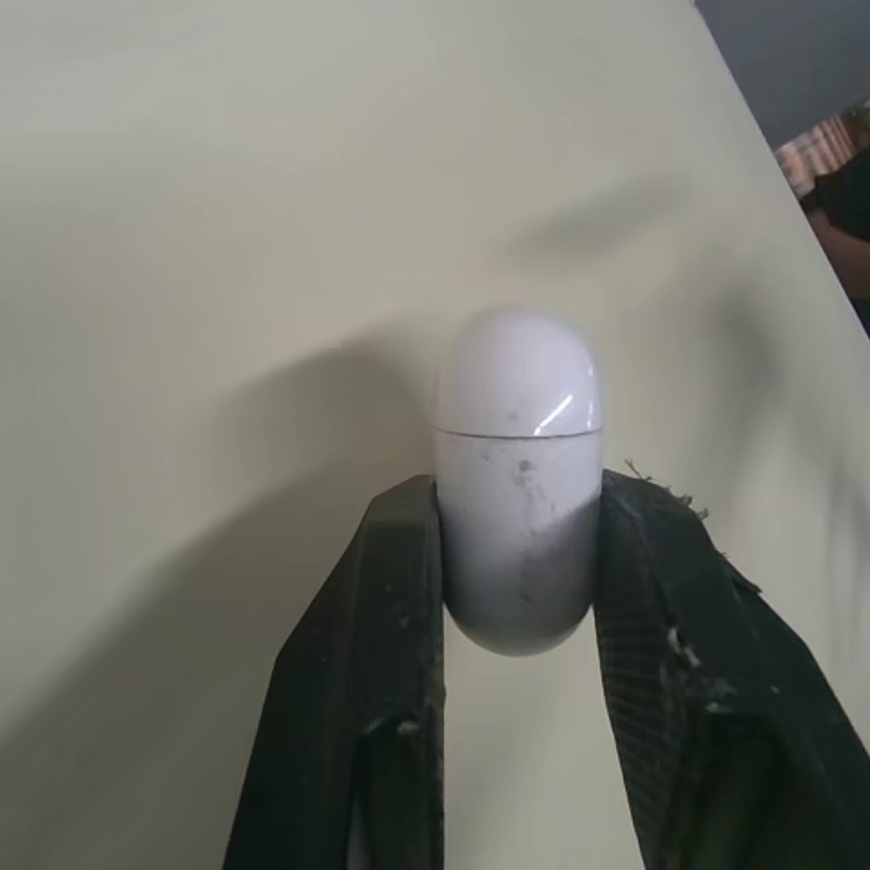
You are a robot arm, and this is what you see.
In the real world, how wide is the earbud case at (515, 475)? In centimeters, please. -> approx. 1.9 cm
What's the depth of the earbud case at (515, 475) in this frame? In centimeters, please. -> approx. 7.9 cm
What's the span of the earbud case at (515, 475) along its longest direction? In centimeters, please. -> approx. 4.1 cm
